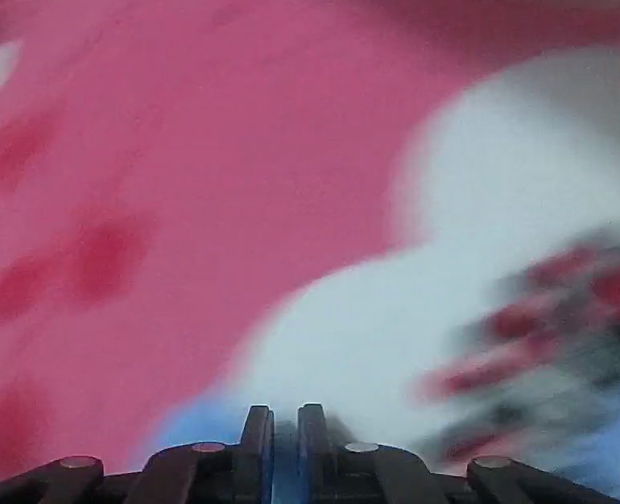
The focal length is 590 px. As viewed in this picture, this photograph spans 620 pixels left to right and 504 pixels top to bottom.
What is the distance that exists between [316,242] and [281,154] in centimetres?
4.3

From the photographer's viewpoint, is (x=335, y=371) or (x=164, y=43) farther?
(x=164, y=43)

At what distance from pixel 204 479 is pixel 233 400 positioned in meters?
0.086

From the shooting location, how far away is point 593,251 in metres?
0.145

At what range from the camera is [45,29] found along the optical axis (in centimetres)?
38.3

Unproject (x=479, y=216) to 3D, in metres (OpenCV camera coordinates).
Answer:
(0.048, -0.010, 0.165)

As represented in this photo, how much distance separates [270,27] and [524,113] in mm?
130

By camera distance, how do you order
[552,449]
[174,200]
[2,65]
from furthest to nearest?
[2,65] > [174,200] > [552,449]

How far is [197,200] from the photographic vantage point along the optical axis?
0.222 metres

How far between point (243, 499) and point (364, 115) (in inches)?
5.85

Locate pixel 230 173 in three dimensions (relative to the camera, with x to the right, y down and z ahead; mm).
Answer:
(-29, -29, 220)

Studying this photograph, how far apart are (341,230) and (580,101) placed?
8.5cm

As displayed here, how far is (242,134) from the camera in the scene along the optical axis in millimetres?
228

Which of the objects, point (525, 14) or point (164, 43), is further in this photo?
point (164, 43)

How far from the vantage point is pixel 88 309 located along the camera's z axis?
0.725 feet

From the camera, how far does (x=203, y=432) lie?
0.173 meters

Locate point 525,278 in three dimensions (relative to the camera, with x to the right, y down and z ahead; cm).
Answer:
(5.7, 0.7, 15.1)

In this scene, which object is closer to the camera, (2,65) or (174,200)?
(174,200)

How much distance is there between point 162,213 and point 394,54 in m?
0.107

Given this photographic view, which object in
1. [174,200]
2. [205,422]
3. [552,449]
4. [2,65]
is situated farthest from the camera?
[2,65]

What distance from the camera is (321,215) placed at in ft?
0.629

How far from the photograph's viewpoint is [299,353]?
17.0 cm

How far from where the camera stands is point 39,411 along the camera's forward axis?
20.9 cm
